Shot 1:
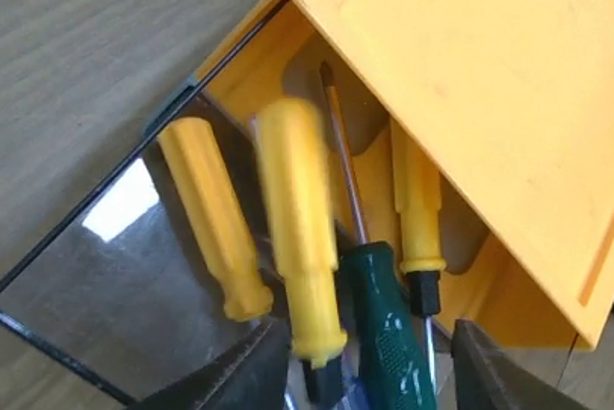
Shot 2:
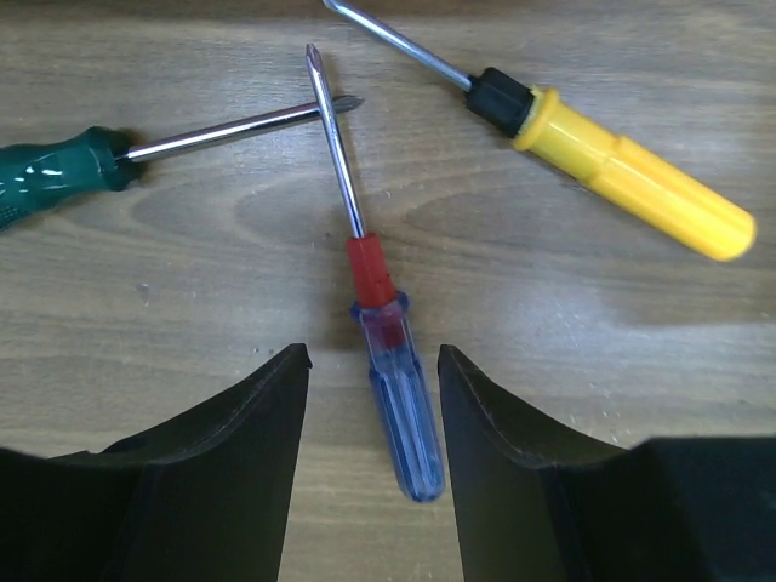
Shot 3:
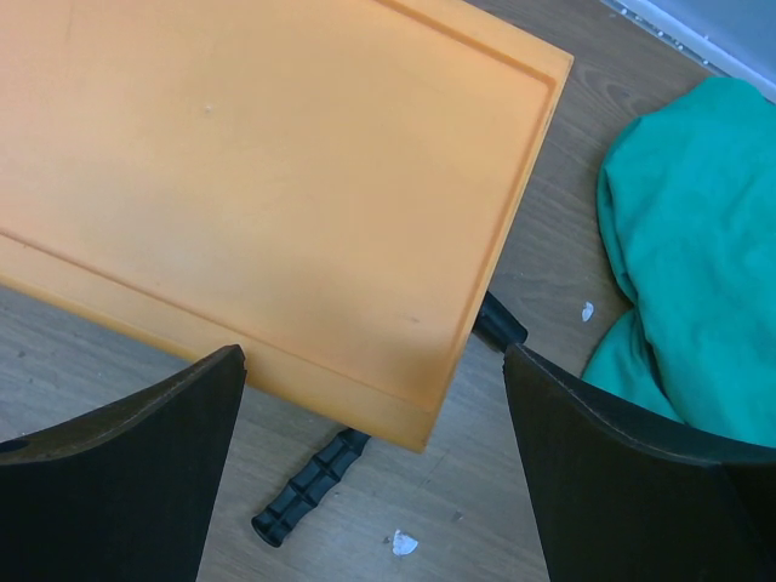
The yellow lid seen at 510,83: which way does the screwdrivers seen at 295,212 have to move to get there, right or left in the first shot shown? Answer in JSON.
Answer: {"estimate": "right"}
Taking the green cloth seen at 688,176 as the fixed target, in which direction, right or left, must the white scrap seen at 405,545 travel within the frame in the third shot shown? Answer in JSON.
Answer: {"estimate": "right"}
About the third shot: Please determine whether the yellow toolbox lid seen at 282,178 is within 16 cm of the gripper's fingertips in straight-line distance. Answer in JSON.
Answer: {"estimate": true}
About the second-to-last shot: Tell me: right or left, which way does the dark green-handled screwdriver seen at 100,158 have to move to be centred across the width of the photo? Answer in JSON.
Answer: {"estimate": "right"}
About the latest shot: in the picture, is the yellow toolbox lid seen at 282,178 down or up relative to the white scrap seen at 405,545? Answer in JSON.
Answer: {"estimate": "up"}
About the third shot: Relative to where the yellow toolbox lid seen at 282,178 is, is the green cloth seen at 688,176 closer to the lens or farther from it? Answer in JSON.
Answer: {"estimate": "farther"}
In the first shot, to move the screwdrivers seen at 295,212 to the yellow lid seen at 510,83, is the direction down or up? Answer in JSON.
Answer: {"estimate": "up"}
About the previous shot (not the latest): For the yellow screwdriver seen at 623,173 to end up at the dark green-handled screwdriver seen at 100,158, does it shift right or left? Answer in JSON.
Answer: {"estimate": "left"}
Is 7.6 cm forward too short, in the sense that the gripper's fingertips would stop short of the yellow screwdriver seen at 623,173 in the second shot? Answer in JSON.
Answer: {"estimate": false}
